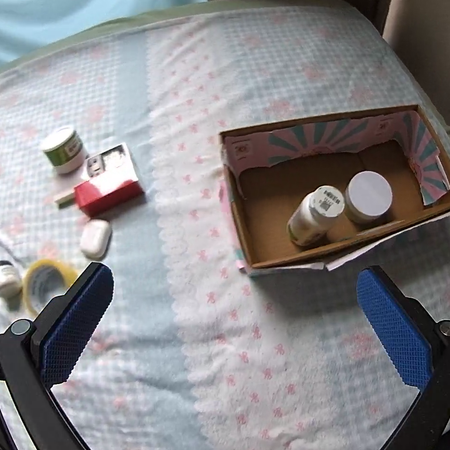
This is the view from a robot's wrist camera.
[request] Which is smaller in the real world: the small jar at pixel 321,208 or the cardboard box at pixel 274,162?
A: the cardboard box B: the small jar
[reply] B
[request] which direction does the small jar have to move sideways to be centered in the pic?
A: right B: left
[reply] B
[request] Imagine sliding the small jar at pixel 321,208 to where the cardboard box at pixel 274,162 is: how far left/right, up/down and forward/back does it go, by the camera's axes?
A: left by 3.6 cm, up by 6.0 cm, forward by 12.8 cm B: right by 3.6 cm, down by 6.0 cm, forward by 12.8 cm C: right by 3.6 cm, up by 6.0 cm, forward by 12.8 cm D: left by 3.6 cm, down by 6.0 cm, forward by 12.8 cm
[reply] A
